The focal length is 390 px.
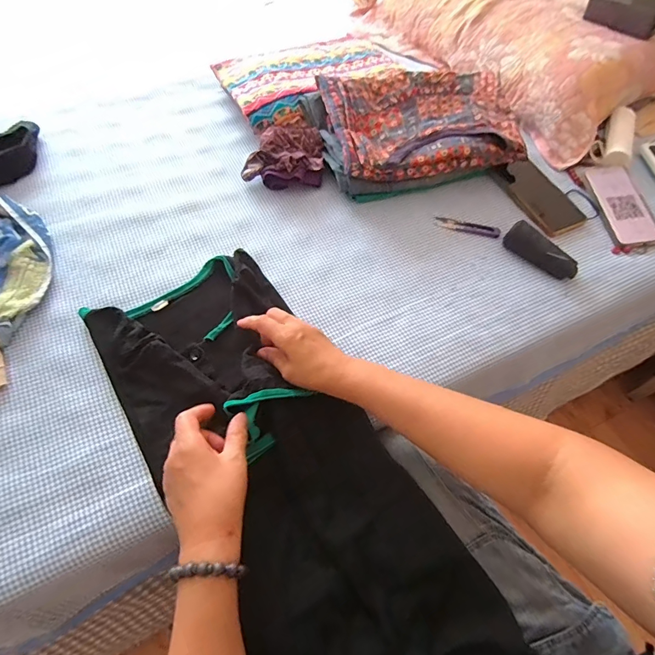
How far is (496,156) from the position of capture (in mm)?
638

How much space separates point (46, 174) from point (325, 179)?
0.446 meters

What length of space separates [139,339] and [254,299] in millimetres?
146

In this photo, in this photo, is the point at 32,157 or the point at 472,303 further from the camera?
the point at 32,157

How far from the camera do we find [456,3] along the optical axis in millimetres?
836

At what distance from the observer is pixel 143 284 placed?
1.755 feet

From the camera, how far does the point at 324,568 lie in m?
0.382

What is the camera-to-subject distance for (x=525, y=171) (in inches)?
26.86

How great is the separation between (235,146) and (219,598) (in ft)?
2.187

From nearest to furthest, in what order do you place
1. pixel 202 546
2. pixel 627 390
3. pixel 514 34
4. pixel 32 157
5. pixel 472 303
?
pixel 202 546 < pixel 472 303 < pixel 32 157 < pixel 514 34 < pixel 627 390

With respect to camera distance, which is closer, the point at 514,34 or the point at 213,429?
the point at 213,429

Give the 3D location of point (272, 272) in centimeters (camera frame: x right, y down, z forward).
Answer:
(-7.8, -7.8, 55.9)

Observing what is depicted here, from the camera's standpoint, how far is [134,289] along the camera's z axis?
529 mm

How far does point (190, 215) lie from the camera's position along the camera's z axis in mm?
604

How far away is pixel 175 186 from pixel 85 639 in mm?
643

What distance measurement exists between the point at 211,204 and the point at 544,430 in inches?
21.37

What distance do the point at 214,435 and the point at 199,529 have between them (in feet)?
0.353

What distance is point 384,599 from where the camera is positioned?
376 millimetres

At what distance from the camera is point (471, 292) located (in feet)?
1.846

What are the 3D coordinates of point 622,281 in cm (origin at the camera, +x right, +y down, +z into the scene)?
(45.5, -7.0, 60.0)

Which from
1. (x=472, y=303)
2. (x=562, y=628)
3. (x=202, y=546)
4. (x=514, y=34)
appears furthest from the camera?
(x=514, y=34)

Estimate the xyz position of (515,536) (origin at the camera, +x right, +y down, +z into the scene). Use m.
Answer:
(0.201, 0.223, 0.416)

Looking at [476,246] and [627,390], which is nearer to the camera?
[476,246]
